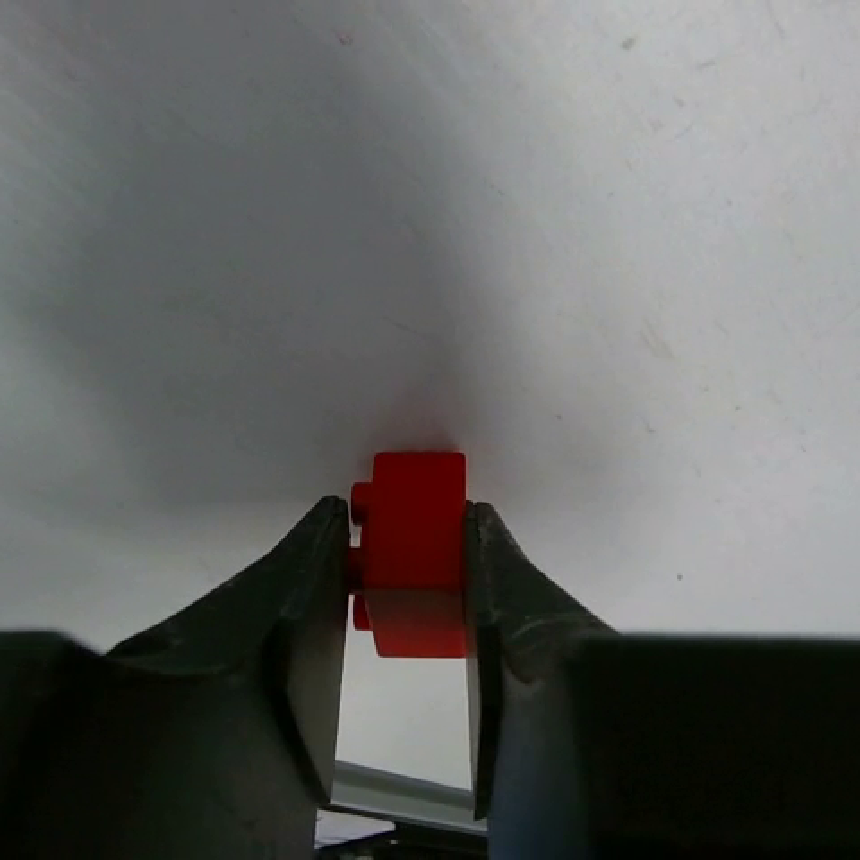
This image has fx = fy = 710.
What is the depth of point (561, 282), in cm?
12.0
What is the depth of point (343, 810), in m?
0.338
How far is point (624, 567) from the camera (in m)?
0.196
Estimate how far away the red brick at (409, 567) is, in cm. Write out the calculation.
Actual span ≈ 4.4 cm
Endpoints: (408, 452), (410, 656)
Span in the image = √((410 - 408)² + (656 - 452)²) = 204 px
Depth = focal length × actual span / span in the image = 710 × 4.4 / 204 = 15.3 cm
